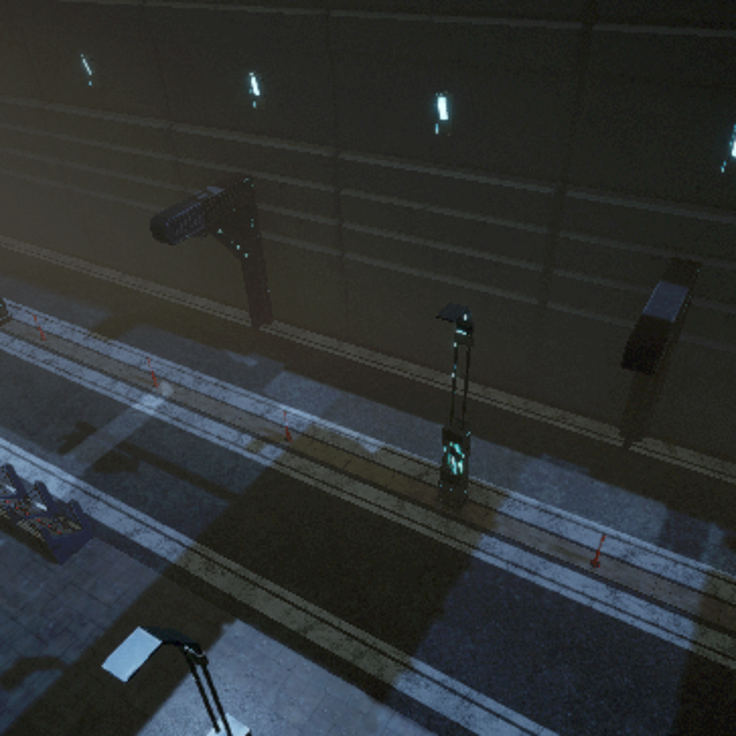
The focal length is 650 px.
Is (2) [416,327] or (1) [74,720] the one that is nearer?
(1) [74,720]

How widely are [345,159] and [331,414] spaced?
22.2 feet

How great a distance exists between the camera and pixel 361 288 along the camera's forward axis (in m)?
19.7

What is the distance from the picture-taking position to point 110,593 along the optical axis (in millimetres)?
13467

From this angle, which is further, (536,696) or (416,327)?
(416,327)

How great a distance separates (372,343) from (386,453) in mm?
4881

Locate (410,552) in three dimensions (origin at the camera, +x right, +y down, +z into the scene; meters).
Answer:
(0.93, 4.14, 14.15)

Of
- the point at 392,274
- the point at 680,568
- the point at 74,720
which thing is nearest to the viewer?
the point at 74,720

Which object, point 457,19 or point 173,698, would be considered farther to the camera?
point 457,19

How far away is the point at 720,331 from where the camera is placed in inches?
575

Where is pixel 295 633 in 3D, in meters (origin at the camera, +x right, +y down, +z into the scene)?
(-1.48, 5.37, 12.58)

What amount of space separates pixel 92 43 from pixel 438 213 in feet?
40.0

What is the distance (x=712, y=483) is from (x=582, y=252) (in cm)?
634

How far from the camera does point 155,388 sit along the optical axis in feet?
63.4

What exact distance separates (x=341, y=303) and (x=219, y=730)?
45.2ft

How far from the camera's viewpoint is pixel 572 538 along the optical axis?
14400mm

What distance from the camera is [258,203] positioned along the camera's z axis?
19967 millimetres

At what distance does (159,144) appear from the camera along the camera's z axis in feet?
67.9

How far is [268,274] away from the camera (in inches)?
846

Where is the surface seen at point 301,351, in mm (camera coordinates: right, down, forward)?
(-2155, -439, 20674)

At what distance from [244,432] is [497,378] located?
734cm

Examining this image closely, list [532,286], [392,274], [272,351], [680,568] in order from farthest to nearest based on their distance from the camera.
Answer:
[272,351]
[392,274]
[532,286]
[680,568]

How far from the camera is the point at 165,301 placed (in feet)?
77.4
